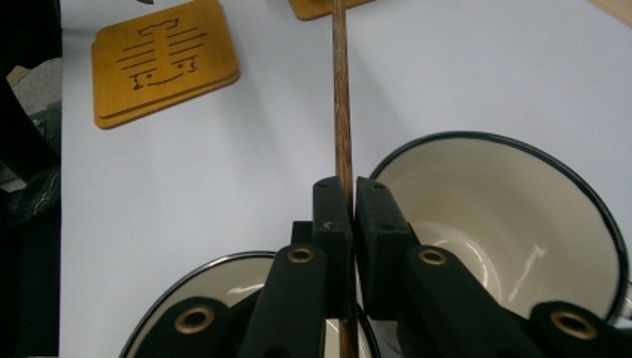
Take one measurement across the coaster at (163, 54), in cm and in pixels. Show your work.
Actual size: about 14.0 cm
Edges: (94, 81), (229, 40)
Size in the image = sqrt((229 - 94)^2 + (81 - 40)^2) = 141 px
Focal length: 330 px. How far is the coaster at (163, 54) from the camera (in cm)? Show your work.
Depth = focal length * actual size / size in the image = 330 * 14.0 / 141 = 32.8 cm
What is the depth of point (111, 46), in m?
0.342
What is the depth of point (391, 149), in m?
0.250
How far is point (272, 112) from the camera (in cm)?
28.3
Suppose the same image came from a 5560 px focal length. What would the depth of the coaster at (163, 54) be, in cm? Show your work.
Depth = focal length * actual size / size in the image = 5560 * 14.0 / 141 = 552.1 cm
